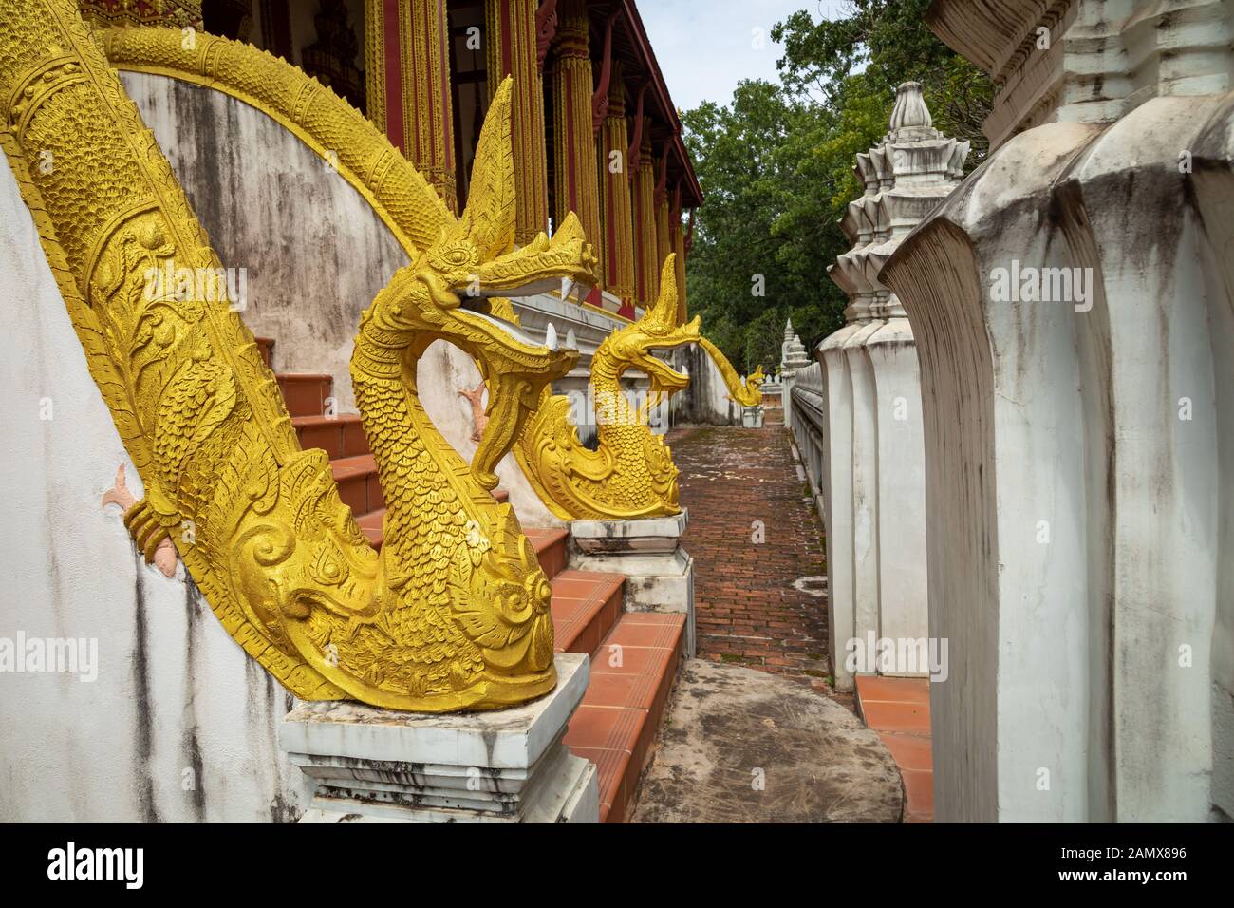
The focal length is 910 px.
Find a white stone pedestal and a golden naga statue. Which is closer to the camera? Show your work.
White stone pedestal: pixel (447, 760), depth ≈ 179.2 cm
Golden naga statue: pixel (621, 424), depth ≈ 388.7 cm
Comparison: 179.2 < 388.7
Answer: white stone pedestal
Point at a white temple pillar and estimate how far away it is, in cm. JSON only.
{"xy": [881, 404], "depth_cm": 327.4}
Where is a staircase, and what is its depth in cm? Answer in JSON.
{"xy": [575, 608], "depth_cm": 321.5}
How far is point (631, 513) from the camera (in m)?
3.825
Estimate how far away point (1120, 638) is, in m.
1.462
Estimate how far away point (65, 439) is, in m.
1.939
